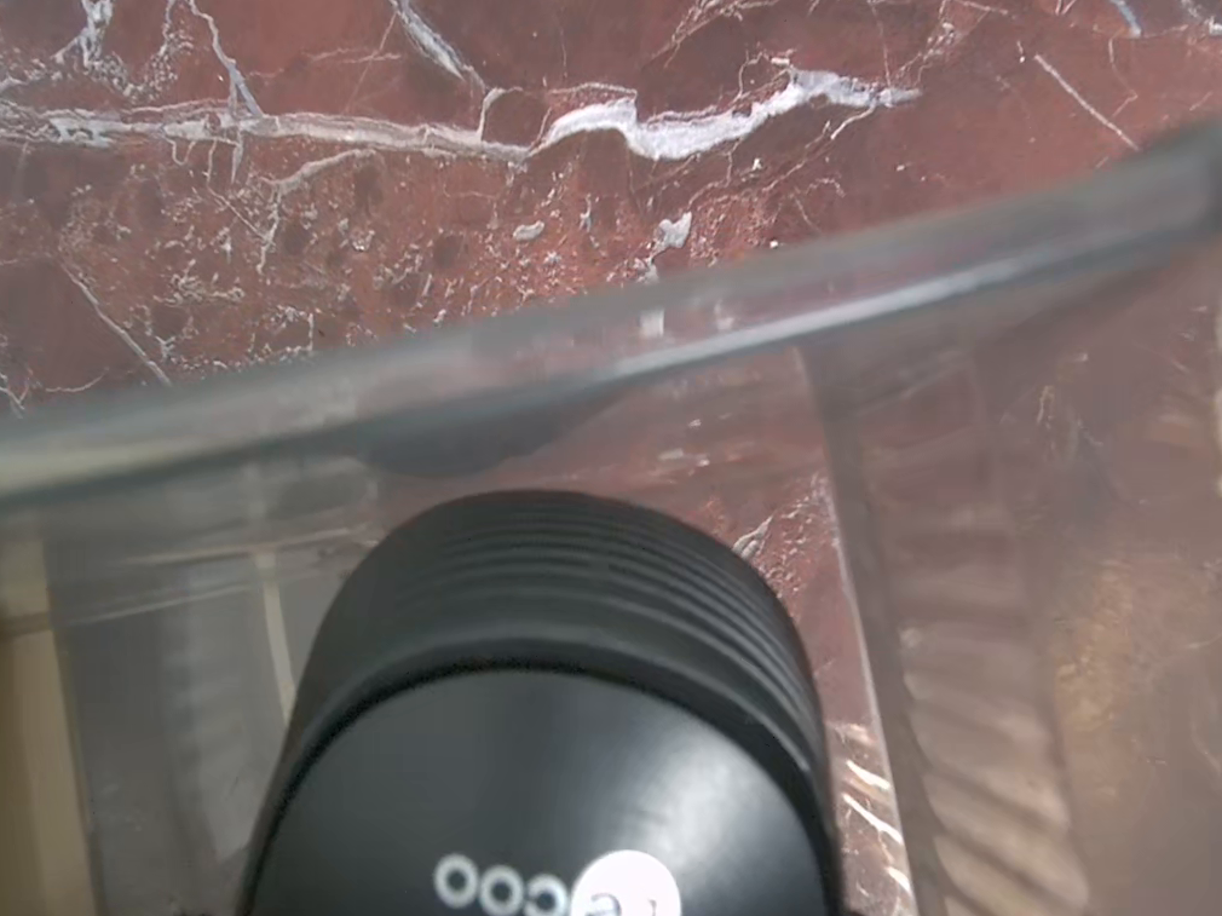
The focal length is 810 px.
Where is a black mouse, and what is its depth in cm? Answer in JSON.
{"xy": [545, 724], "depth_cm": 7.7}
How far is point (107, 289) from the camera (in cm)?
28.5
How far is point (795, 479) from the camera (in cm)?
24.9
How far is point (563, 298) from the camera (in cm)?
26.0
